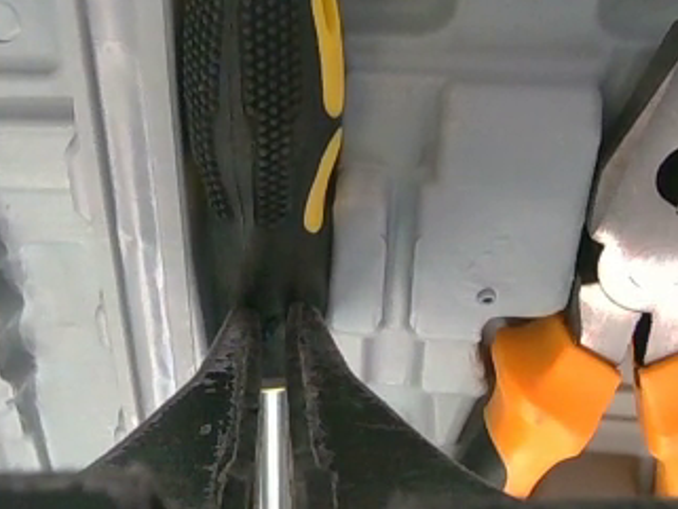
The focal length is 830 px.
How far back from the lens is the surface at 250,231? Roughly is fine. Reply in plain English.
Its depth is about 13 centimeters.

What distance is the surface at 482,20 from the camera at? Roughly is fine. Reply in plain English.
That's 13 centimeters.

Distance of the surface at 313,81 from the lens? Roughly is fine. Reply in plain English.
I'd estimate 12 centimeters.

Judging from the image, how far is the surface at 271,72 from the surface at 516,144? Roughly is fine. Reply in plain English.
They're about 4 centimeters apart.

